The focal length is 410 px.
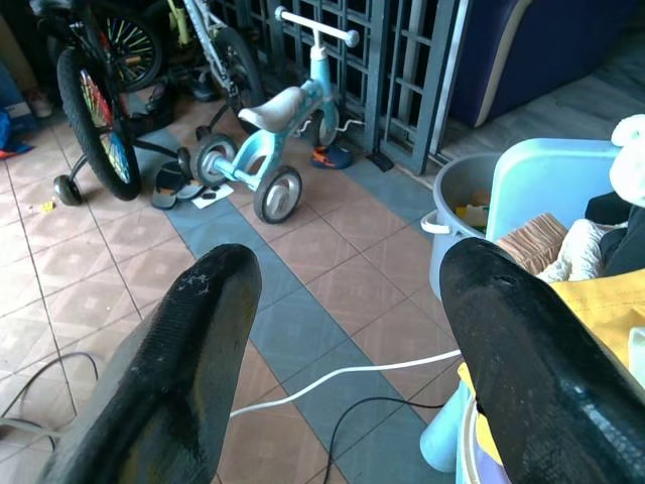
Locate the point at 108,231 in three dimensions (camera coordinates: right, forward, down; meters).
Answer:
(-0.581, 1.058, -0.020)

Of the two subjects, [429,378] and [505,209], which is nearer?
[505,209]

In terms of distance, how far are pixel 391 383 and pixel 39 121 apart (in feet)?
4.792

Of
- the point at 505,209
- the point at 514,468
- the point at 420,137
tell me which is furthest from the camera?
the point at 420,137

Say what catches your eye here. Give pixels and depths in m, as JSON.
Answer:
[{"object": "blue basket", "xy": [533, 182], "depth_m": 0.315}]

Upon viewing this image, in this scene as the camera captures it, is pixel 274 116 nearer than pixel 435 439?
No

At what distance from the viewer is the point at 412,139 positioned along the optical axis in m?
1.162

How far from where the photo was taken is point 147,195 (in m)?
1.143

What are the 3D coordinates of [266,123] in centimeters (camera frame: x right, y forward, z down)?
(-15.5, 100.6, -28.8)

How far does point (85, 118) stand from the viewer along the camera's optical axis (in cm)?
88.5

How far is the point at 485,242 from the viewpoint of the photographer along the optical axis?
94 mm

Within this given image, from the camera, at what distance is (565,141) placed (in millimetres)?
305

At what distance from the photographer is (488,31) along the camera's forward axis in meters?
1.099

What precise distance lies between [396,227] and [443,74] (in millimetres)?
391

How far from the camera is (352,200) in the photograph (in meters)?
1.107

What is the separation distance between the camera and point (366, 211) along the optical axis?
108.1 centimetres

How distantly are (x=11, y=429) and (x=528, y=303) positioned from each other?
97.6 cm

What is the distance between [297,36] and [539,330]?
1366 millimetres
